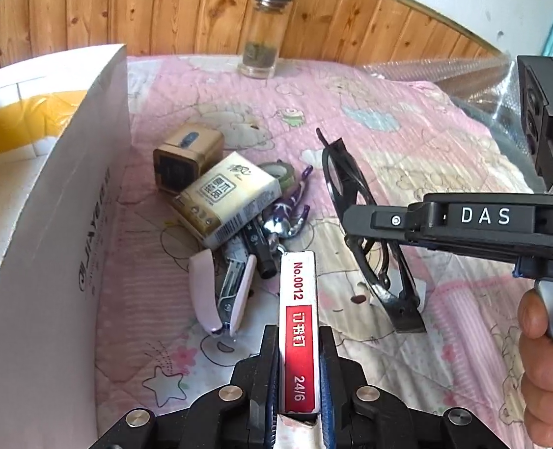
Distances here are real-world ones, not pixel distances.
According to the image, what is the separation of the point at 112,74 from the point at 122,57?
3.2 centimetres

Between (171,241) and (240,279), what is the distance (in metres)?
0.075

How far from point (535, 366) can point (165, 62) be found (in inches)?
25.03

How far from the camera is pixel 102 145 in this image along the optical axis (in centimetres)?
19.6

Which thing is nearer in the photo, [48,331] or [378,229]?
[48,331]

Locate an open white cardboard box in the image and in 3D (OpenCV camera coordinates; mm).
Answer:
(54, 235), at (-112, 2, 122)

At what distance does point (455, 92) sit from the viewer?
0.715 metres

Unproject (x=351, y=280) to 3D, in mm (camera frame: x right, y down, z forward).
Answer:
(62, 46, 242)

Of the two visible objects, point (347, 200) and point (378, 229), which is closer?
point (378, 229)

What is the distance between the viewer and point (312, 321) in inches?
4.10

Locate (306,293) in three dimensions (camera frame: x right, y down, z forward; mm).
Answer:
(11, 26, 113)

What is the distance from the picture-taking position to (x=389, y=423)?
0.059 m

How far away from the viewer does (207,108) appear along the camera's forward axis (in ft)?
1.268

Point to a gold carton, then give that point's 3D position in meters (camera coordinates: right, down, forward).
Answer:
(186, 159), at (-0.074, -0.054, 0.239)

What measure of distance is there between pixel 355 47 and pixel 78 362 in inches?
29.34

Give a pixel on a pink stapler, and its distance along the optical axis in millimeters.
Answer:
(225,296), 192 millimeters

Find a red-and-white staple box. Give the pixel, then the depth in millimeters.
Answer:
(295, 289), 114 millimeters

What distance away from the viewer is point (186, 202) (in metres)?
0.230

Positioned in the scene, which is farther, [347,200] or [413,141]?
[413,141]

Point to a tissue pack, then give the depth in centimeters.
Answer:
(226,203), 22.5 centimeters

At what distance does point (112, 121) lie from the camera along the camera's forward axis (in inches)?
8.53

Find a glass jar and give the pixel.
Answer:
(267, 29)

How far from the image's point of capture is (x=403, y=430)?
0.056 metres
